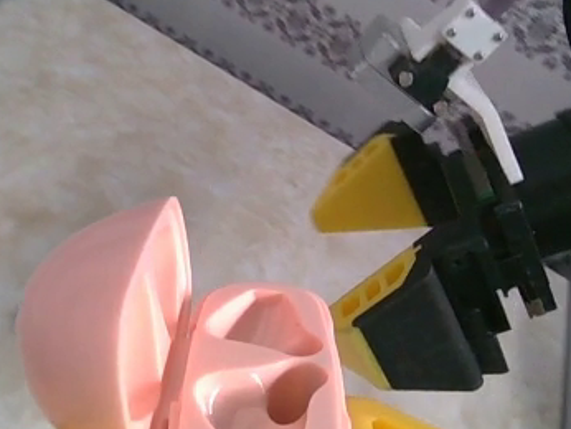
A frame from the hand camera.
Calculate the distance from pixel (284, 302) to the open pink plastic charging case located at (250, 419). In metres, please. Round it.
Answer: About 0.02 metres
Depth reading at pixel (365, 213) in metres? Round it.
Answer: About 0.36 metres
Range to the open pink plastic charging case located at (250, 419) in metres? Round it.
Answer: About 0.08 metres
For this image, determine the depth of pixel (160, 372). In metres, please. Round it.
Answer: About 0.08 metres
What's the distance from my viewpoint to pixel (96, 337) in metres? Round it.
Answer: About 0.06 metres
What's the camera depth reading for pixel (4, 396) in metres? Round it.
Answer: About 0.41 metres
